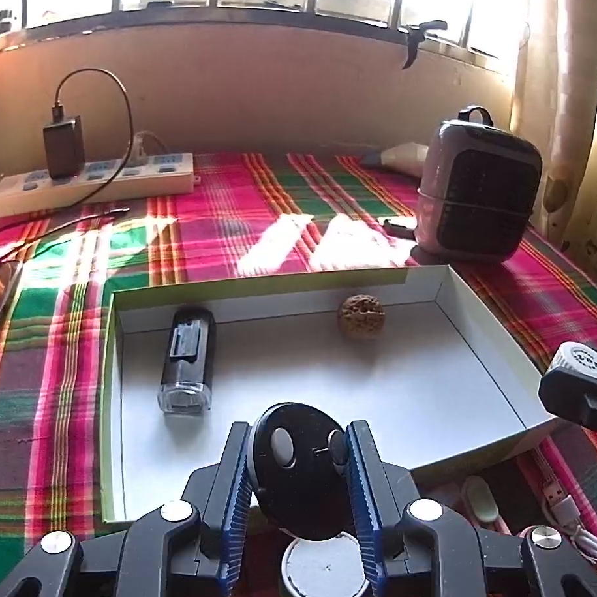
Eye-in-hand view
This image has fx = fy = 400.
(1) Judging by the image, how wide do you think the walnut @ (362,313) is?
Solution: That'd be about 1.2 inches.
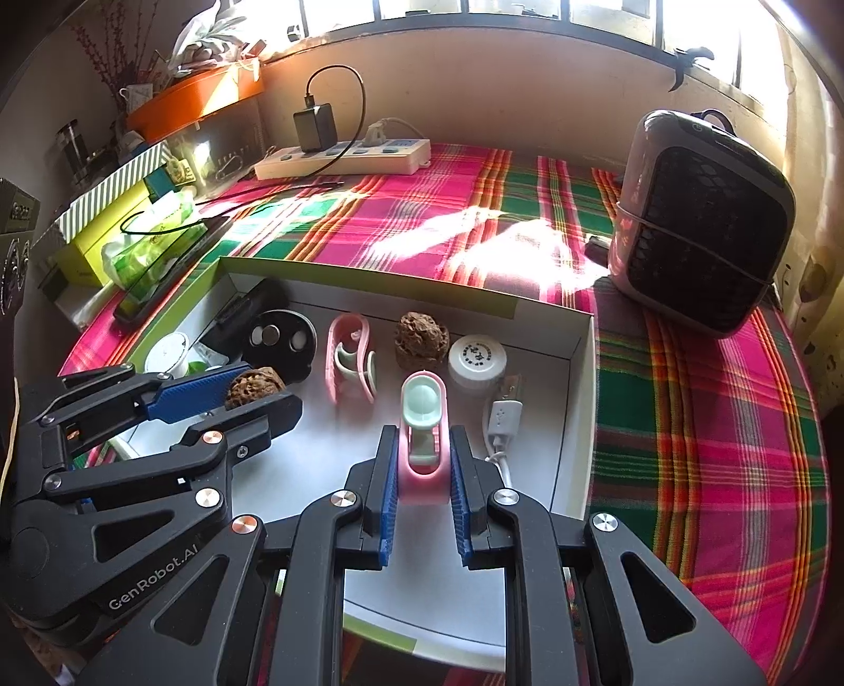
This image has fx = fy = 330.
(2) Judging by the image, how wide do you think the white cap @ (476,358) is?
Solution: That'd be about 1.0 inches.
